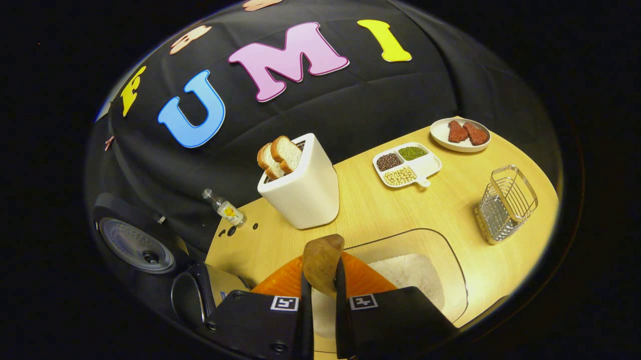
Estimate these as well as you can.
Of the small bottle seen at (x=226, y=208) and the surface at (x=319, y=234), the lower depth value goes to the surface at (x=319, y=234).
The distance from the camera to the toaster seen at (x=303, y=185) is 28.3cm.
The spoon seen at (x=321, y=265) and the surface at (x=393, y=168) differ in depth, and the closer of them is the spoon seen at (x=321, y=265).
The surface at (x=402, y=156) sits 40.0cm from the camera.
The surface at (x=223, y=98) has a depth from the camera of 38.9cm.
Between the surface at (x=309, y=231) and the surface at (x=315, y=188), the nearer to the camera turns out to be the surface at (x=315, y=188).
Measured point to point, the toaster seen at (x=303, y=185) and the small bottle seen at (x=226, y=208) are 34.6cm apart.
